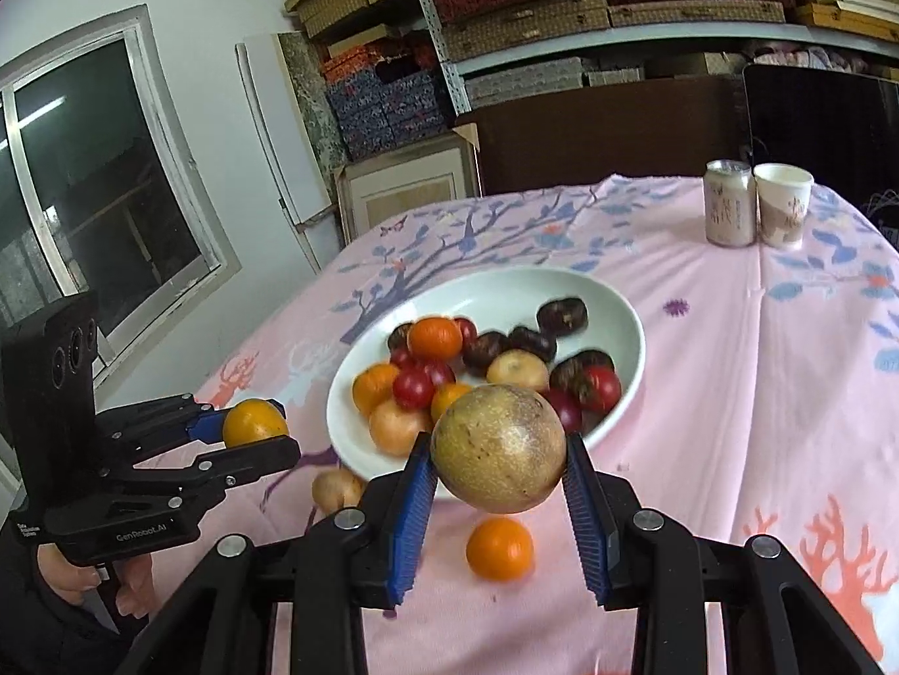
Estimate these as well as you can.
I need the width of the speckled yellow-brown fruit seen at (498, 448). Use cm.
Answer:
3.8 cm.
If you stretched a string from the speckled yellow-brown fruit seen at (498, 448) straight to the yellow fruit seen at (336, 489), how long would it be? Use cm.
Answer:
18.9 cm.
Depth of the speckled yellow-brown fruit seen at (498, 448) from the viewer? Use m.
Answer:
0.104 m.
